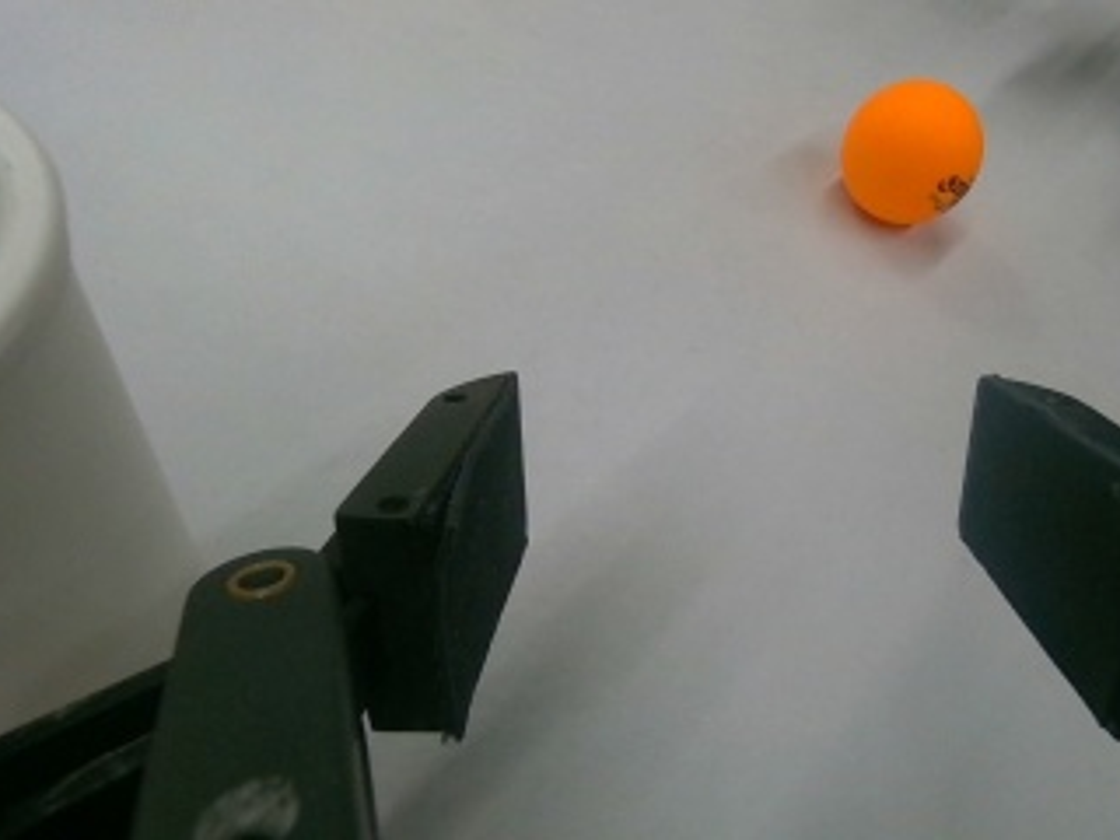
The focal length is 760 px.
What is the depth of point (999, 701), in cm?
15.5
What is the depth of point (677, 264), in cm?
20.4
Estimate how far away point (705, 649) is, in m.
0.15
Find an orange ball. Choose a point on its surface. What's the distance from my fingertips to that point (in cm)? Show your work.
Where the fingertips would meet: at (736, 433), depth ≈ 11.2 cm
Orange ball: at (911, 134), depth ≈ 20.7 cm
Ahead = object depth − fingertip depth = 20.7 − 11.2 = 9.5 cm
Right of the fingertips ≈ 5.6 cm
Down from the fingertips ≈ -8.0 cm
Total distance = √(ahead² + right² + down²) = √(9.5² + 5.6² + (-8.0)²) = 13.6 cm
